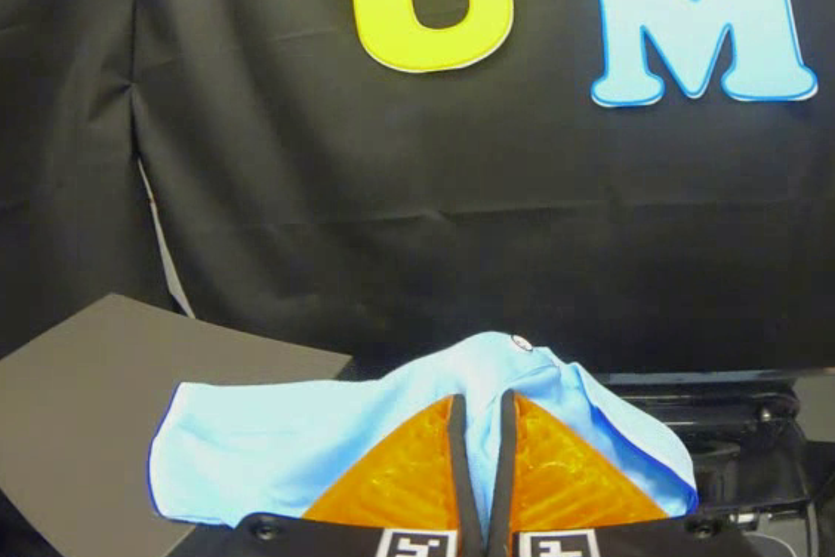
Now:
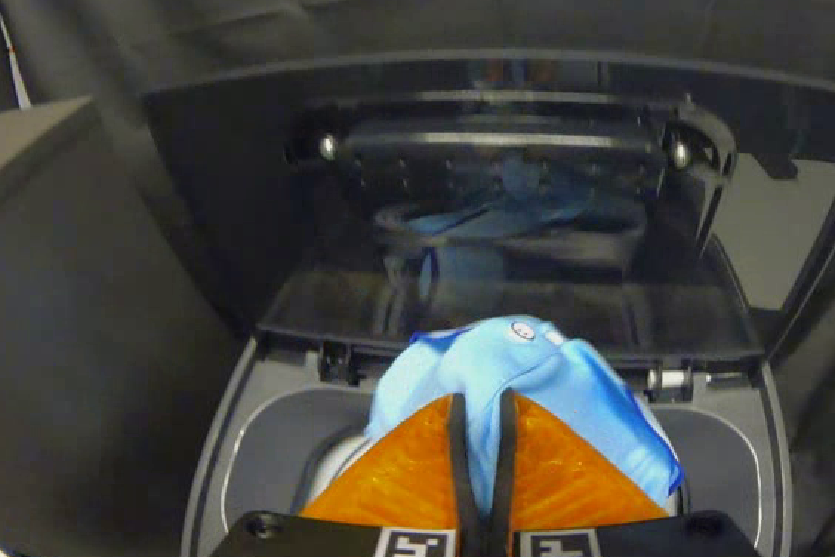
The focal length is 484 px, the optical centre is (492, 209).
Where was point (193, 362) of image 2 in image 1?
hidden
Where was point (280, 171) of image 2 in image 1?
hidden
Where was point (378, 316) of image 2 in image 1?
hidden
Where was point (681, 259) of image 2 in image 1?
[761, 470]
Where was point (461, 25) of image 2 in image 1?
[585, 237]
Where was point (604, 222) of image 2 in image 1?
[718, 457]
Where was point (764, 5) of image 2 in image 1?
out of view
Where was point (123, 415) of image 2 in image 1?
out of view
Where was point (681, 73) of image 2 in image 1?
[773, 386]
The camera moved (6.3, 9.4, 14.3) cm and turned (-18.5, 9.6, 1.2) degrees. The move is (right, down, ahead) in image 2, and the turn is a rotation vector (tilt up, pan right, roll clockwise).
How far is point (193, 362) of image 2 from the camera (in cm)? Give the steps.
In image 1: hidden, so can't triangulate
Estimated depth ≈ 28.3 cm
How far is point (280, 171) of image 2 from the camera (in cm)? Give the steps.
In image 1: hidden, so can't triangulate
Estimated depth ≈ 21.6 cm
